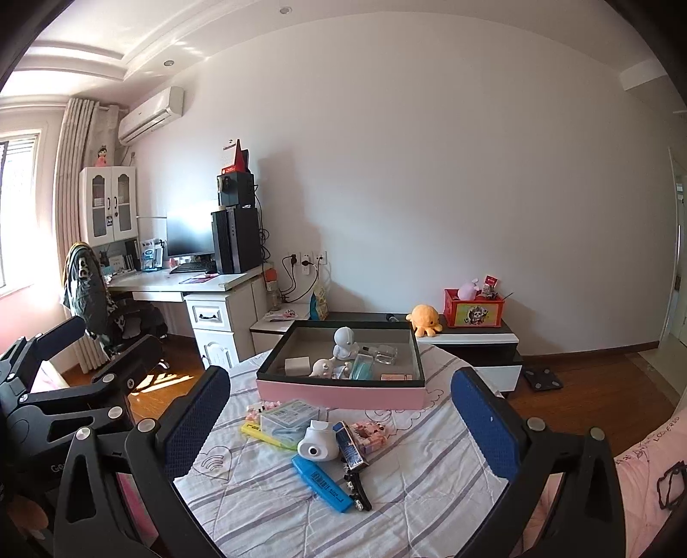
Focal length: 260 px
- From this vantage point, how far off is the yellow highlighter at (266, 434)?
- 315 mm
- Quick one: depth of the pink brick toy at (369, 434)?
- 324 mm
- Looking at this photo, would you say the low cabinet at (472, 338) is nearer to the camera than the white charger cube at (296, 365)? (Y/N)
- N
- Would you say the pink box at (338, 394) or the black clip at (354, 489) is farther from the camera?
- the pink box
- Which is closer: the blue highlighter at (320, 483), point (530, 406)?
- the blue highlighter at (320, 483)
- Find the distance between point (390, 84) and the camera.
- 1237 mm
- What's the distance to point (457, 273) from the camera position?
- 1471 mm
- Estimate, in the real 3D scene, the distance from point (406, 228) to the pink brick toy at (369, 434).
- 1330 mm
